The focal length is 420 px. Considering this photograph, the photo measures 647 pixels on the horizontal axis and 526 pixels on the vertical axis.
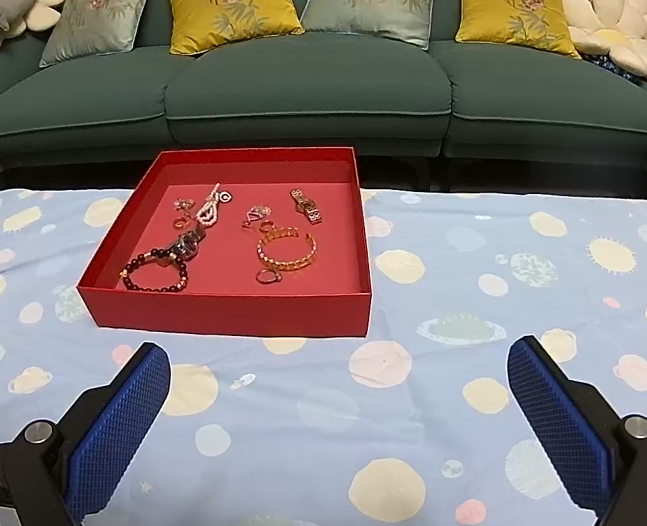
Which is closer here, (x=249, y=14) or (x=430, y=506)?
(x=430, y=506)

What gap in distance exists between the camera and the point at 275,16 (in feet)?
3.651

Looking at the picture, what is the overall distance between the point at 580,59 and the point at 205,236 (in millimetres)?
1263

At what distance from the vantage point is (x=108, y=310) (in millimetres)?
315

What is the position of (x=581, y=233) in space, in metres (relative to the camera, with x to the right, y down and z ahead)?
(0.301, -0.028, 0.420)

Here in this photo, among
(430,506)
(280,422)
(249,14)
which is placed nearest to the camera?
(430,506)

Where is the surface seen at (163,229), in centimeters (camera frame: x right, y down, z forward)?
(-17.6, -3.4, 43.5)

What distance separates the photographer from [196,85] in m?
0.918

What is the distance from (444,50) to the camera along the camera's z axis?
105.9 cm

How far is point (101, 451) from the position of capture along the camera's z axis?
0.072 meters

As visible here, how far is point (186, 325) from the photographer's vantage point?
0.324m

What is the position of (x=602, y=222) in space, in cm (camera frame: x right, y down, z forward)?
(34.7, -4.2, 43.5)

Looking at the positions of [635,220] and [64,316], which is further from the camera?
[635,220]

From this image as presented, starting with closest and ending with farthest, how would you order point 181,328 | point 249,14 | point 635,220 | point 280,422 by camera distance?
1. point 280,422
2. point 181,328
3. point 635,220
4. point 249,14

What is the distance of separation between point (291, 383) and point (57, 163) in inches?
46.20

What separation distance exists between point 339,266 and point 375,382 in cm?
13.0

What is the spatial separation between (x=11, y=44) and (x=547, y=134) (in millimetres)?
1737

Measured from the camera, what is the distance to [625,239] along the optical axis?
16.17 inches

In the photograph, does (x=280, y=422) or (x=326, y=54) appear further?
(x=326, y=54)

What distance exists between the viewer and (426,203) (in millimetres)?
467

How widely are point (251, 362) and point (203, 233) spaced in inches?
6.74

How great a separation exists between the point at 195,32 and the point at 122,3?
1.104ft

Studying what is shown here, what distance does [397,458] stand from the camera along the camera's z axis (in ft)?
0.825
